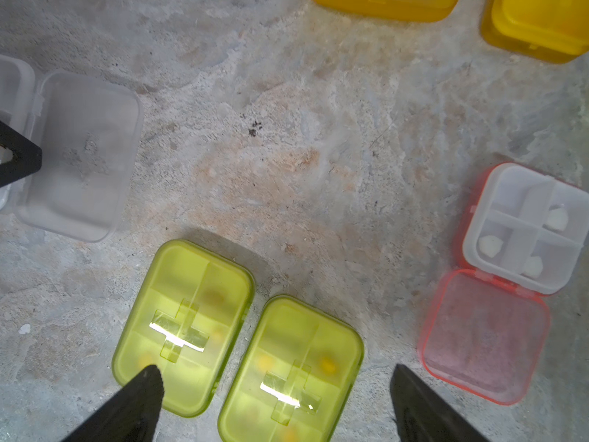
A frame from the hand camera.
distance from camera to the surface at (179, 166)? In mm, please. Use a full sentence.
The z-distance from the camera to the surface at (179, 166) is 179 mm.

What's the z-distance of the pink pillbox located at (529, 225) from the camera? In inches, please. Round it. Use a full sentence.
Along the camera's viewing axis, the pink pillbox located at (529, 225) is 7 in out.

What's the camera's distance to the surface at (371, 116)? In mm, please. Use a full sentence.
Relative to the camera, the surface at (371, 116) sits at a depth of 192 mm.

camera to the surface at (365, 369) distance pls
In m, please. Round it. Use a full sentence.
The surface at (365, 369) sits 0.18 m from the camera.

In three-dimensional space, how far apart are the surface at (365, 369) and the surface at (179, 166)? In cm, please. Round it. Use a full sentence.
The Euclidean distance from the surface at (365, 369) to the surface at (179, 166) measures 19 cm.

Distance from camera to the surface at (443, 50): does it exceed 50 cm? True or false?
false

